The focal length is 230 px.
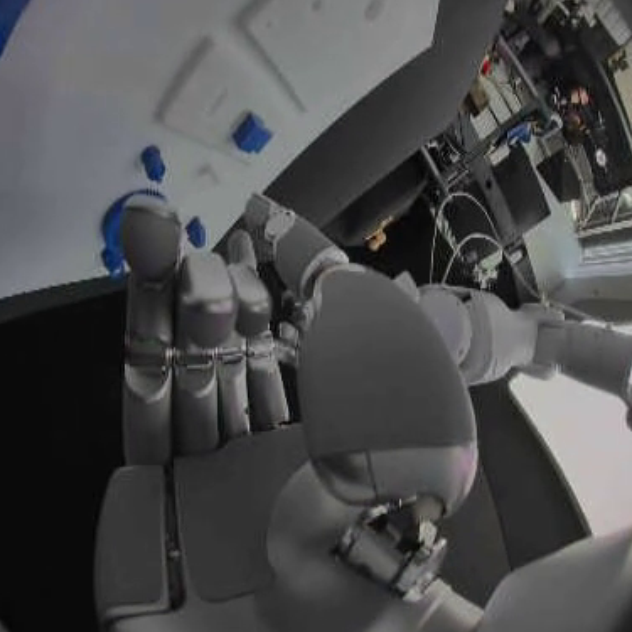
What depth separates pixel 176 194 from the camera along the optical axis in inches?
6.36

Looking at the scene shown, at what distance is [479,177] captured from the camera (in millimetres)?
811

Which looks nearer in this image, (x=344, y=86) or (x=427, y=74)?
(x=344, y=86)

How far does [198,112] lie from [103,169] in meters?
0.07

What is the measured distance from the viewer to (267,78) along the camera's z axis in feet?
0.39

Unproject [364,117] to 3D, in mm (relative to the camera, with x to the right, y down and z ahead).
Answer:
(70, -207, 252)

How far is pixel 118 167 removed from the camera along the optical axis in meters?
0.10

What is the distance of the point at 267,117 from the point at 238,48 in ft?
0.20

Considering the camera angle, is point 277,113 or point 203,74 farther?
point 277,113

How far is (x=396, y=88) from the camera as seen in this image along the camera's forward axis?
224mm

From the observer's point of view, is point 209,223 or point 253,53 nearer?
point 253,53

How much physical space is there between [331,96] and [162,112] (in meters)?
0.15

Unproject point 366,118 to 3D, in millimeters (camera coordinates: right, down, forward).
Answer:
(74, -210, 258)

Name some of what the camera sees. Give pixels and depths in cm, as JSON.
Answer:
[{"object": "blue gear", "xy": [112, 226], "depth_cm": 12.1}]

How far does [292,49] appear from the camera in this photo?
105mm

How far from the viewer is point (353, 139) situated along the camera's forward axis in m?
0.29

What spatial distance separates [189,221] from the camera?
8.26 inches

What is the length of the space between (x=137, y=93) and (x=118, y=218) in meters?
0.08
